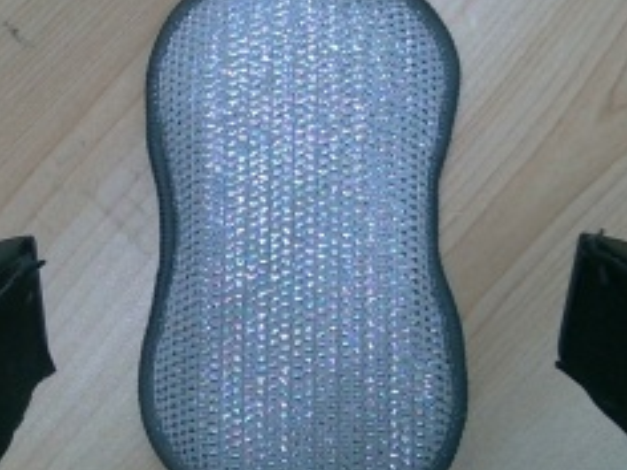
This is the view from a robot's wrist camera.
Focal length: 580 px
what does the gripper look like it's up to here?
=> It looks to be lined up over the item between its open fingers, probably to pick it up.
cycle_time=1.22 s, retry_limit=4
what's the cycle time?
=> 1.22 s
please estimate depth for the point at [115, 359]
Use inches.
=> Around 7 inches.
What's the distance to the sponge located at [301, 237] from the camera position (inches)?
=> Around 7 inches.
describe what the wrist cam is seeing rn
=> A silvery, shimmery scrubbing pad with a dark edge and a narrowed waist lies on a light wood-grain surface, with its top and bottom ends at or past the frame edges. Black gripper fingers show at the left and right edges, one on each side of it.
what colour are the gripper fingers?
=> They're black.
